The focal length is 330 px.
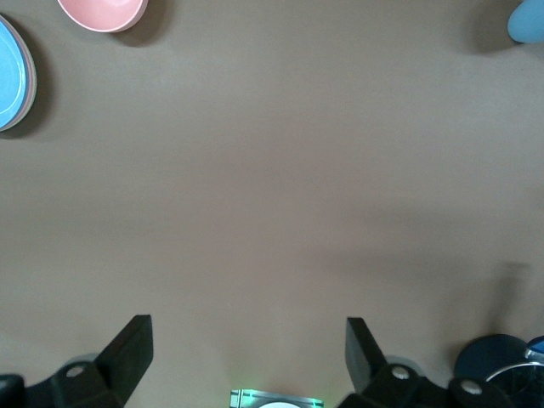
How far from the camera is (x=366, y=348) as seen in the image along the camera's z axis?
120 millimetres

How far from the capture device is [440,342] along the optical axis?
63.0 centimetres

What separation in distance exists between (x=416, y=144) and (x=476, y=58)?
155mm

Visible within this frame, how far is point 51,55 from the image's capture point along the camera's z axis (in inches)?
21.19

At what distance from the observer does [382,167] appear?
552mm

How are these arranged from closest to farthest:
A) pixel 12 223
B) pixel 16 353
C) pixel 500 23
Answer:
1. pixel 500 23
2. pixel 12 223
3. pixel 16 353

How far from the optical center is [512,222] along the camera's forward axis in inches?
22.19

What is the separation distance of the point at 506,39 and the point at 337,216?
14.65 inches

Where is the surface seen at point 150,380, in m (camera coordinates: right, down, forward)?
(-0.263, 0.371, 0.691)

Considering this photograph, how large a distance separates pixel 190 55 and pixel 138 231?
32.2cm

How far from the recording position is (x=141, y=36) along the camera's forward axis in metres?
0.523

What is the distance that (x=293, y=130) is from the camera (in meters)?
0.544

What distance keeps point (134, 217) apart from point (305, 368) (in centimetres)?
44.8

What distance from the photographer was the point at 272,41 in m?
0.513

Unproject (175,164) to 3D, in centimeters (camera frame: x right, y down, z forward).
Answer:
(-17.1, -7.1, 57.1)

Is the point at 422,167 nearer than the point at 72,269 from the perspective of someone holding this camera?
Yes

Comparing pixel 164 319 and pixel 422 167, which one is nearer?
pixel 422 167

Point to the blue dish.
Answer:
(10,76)
